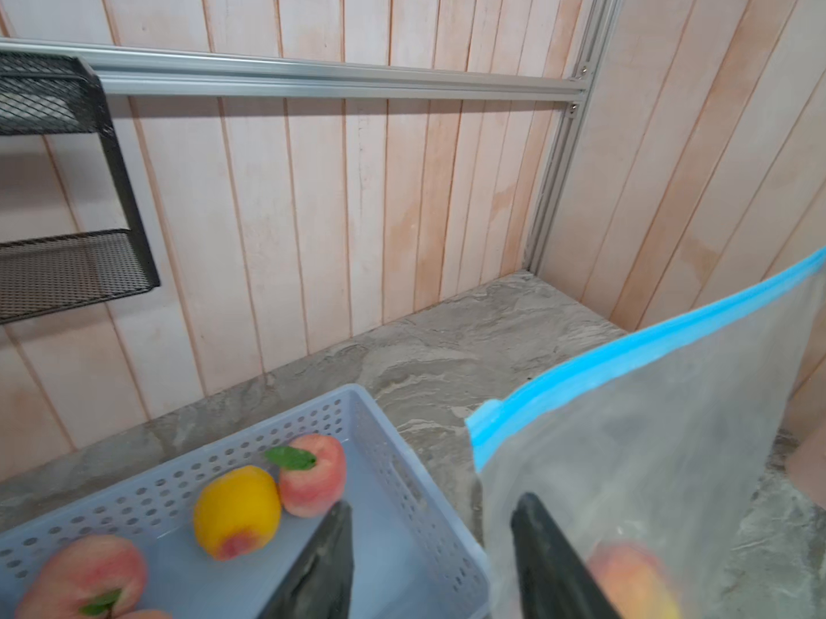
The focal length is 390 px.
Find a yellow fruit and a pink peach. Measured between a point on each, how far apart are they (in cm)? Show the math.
Yellow fruit: pixel (237, 511), depth ≈ 34.7 cm
Pink peach: pixel (309, 489), depth ≈ 37.5 cm
Difference in the image plane ≈ 5.7 cm
Depth difference = 37.5 - 34.7 = 2.8 cm
Distance = √(difference in the image plane² + depth difference²) = √(5.7² + 2.8²) = 6.4 cm
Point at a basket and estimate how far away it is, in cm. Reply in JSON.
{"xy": [420, 561], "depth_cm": 38.8}
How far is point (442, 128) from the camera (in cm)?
58.4
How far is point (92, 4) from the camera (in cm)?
30.1
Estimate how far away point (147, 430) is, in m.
0.469
